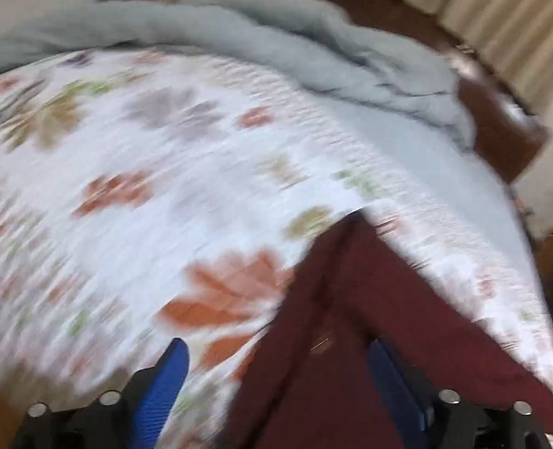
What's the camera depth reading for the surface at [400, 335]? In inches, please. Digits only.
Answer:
10.7
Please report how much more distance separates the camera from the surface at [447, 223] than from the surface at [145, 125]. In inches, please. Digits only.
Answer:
11.0
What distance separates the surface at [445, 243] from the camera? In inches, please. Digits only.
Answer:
21.4
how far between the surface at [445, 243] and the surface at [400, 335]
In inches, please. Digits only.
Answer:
14.6
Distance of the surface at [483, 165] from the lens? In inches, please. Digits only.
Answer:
56.2
